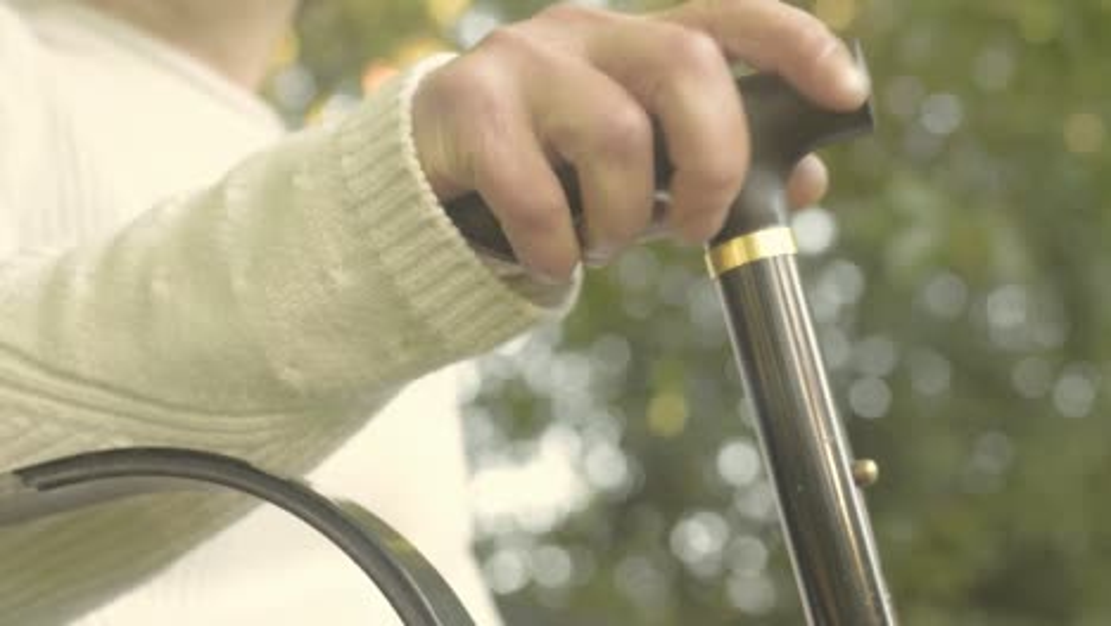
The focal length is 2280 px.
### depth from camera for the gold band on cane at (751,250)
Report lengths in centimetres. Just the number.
60.7

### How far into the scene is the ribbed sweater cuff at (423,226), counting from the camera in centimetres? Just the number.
62.8

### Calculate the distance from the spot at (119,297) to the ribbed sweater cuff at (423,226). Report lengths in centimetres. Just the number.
11.0

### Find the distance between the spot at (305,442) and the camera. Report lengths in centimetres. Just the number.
70.4

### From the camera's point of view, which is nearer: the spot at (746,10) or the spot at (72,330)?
spot at (746,10)

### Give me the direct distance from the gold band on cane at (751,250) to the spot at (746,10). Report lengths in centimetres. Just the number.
6.3

